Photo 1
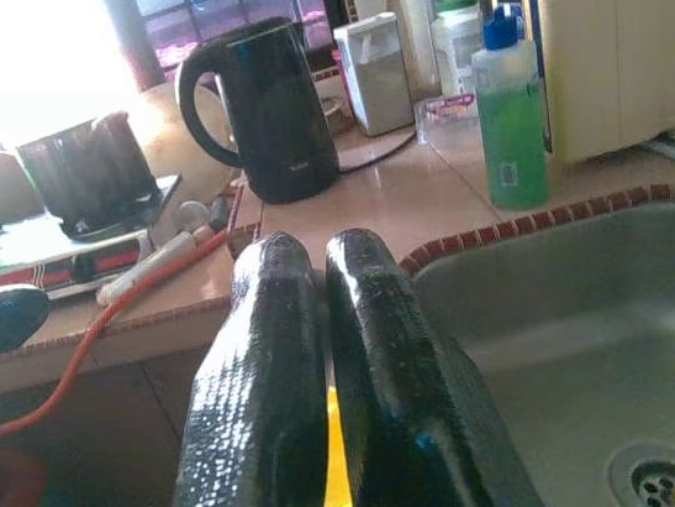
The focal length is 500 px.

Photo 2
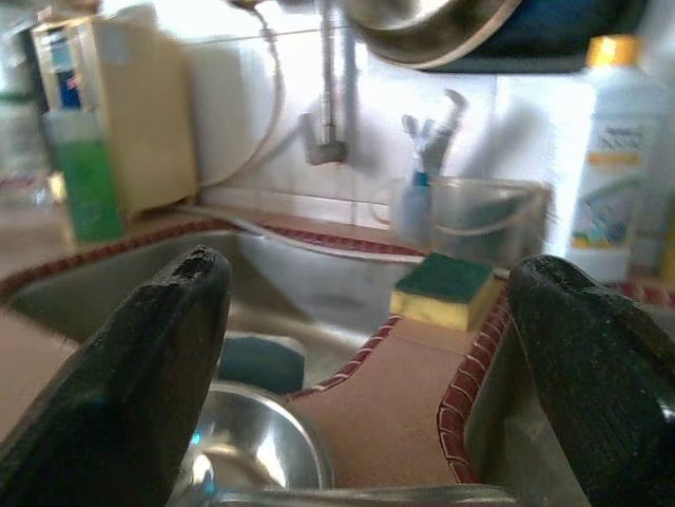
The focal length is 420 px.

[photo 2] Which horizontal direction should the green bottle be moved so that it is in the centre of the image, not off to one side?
right
